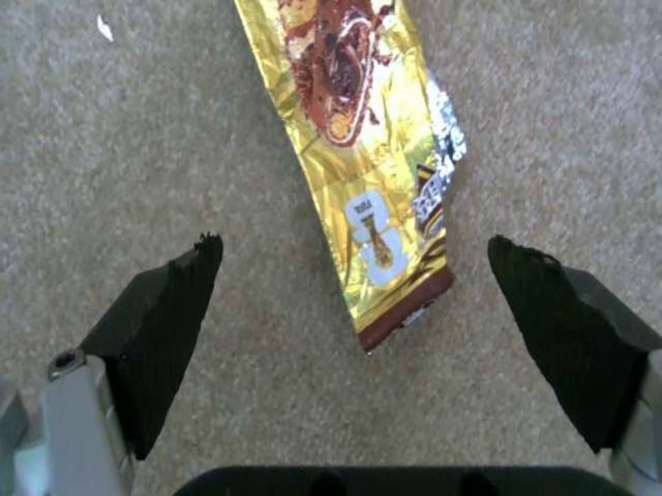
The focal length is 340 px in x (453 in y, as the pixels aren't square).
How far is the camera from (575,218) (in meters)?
0.170

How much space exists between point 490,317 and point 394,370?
0.052m

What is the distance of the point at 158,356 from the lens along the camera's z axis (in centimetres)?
8.2

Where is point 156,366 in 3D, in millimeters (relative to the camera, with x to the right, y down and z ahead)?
(-43, 21, 81)

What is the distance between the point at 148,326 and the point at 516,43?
0.186 metres

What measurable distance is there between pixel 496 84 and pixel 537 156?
0.034 metres

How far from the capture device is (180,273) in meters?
0.094

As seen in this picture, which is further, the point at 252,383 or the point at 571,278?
the point at 252,383

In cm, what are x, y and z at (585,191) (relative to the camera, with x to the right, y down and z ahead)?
(12.9, -2.2, 17.0)

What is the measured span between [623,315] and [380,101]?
0.342 ft

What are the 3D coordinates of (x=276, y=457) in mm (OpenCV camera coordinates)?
(-26, 73, 155)

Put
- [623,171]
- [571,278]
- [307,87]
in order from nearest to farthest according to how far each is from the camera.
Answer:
[571,278] < [307,87] < [623,171]

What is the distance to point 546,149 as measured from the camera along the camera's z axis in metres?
0.168

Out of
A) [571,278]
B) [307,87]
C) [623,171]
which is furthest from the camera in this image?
[623,171]

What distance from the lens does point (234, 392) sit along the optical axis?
154 millimetres

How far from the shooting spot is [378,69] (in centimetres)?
14.9

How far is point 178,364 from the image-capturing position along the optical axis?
0.301ft

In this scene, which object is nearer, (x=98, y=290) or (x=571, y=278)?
(x=571, y=278)

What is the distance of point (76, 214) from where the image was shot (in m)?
0.148

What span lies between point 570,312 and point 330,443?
110mm

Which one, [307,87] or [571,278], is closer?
[571,278]

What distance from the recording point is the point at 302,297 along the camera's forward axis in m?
0.157
